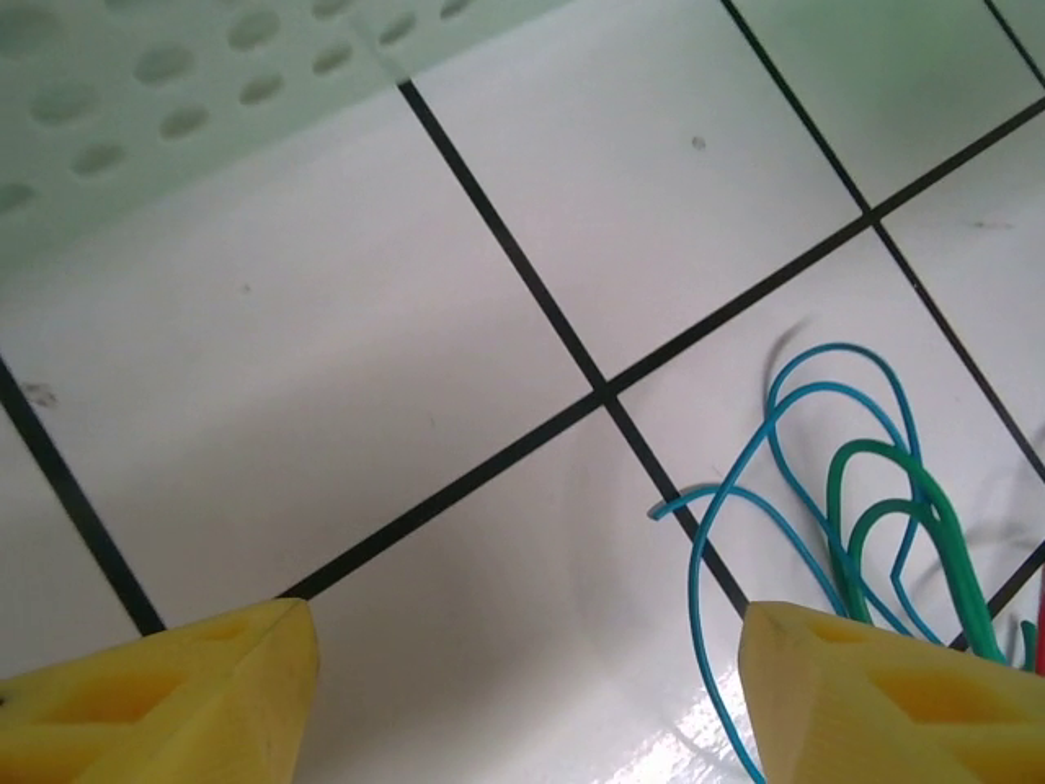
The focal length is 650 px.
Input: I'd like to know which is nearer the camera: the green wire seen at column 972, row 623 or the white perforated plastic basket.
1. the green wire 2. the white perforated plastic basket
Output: 2.
